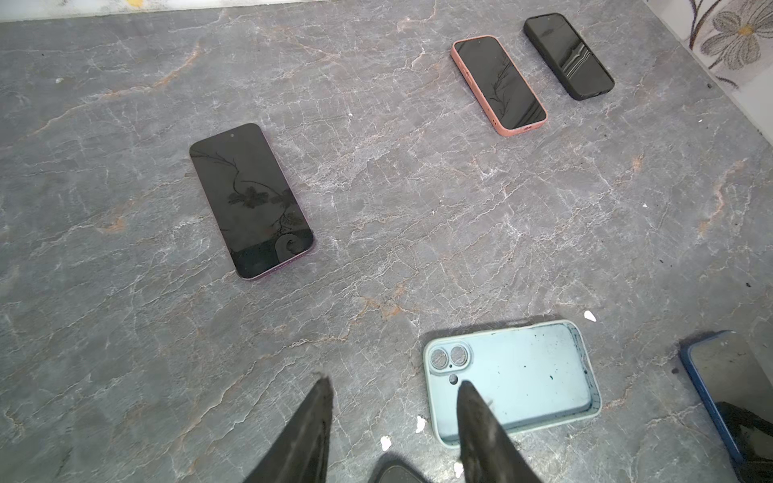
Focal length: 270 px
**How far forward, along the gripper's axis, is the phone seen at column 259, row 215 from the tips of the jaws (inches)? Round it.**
7 inches

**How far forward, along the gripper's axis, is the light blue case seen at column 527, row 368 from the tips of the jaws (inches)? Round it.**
4 inches

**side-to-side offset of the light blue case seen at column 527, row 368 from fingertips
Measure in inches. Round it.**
Right 5 inches

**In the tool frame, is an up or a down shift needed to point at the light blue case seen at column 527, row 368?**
Down

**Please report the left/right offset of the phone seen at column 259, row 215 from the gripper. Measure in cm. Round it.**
Left 12 centimetres

